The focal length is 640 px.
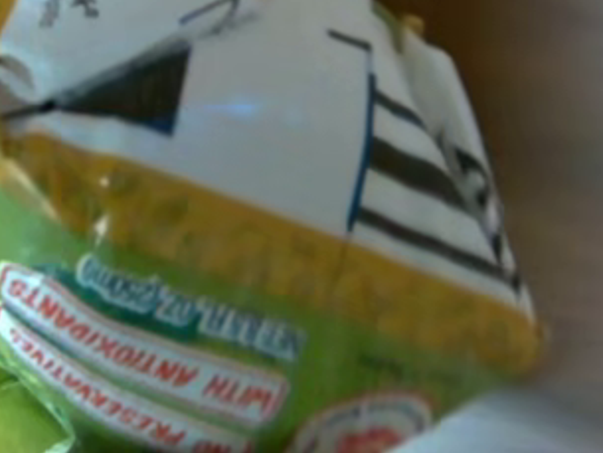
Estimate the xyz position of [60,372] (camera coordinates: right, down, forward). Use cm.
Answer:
(-2.5, 1.5, 6.3)

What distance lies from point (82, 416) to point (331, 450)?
0.03 meters

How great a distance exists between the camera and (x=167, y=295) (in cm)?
5.9

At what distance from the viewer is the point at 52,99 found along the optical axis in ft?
0.20

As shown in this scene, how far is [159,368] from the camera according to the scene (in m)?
0.06

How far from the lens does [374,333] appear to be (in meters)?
0.06

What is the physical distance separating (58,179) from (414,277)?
0.04m

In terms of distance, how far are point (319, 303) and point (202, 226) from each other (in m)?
0.01

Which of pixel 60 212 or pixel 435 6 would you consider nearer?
pixel 60 212

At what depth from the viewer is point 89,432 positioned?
2.62 inches

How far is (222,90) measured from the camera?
65mm

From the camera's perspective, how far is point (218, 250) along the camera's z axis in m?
0.06

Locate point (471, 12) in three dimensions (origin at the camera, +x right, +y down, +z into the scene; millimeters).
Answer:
(21, -27, 85)

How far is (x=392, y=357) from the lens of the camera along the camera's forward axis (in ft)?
0.21

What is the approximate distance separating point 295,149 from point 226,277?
0.049ft

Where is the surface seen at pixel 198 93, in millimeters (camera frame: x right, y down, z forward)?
(-11, -14, 65)

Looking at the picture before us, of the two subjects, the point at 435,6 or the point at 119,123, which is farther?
the point at 435,6

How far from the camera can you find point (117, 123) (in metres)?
0.06

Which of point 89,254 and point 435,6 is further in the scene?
point 435,6
